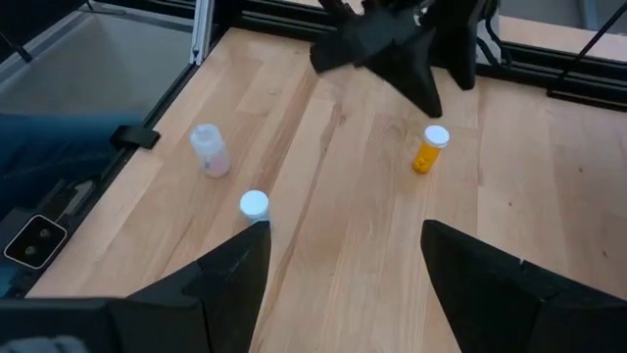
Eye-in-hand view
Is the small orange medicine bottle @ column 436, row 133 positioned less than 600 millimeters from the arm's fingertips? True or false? True
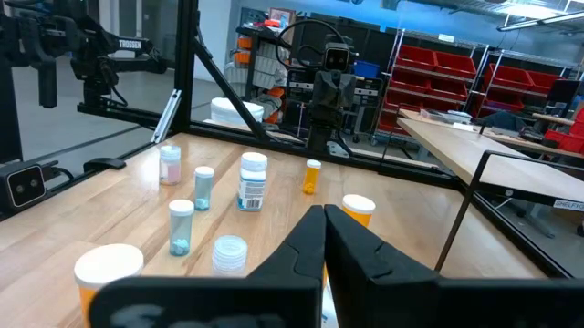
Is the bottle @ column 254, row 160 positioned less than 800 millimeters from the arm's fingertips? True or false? True
